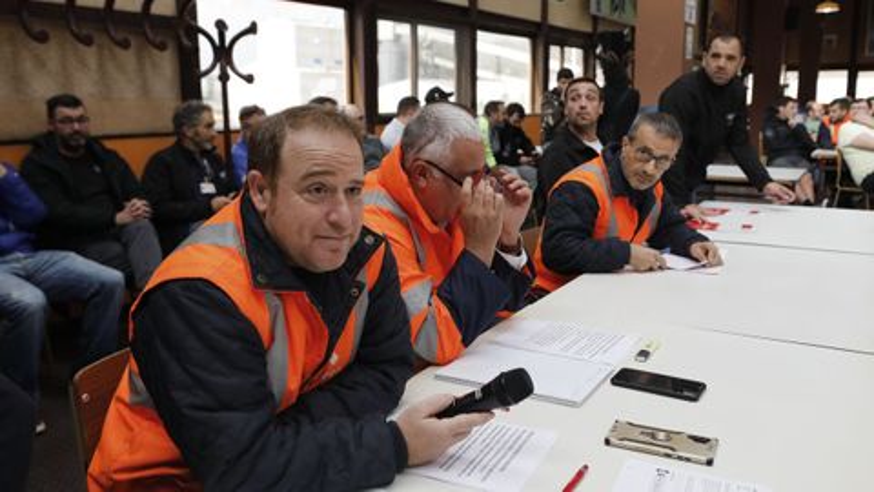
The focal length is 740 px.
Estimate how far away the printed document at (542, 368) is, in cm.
150.8
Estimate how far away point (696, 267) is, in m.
2.529
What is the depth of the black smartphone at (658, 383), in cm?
143.2
